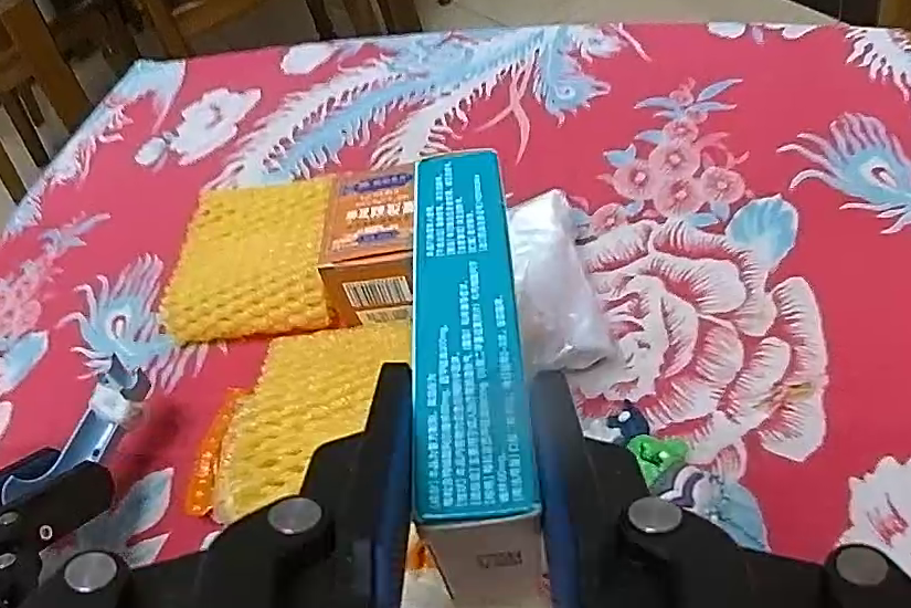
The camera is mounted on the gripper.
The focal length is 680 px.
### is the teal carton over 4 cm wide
nope

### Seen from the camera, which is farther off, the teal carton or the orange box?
orange box

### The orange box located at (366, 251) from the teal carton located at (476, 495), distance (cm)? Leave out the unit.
13.9

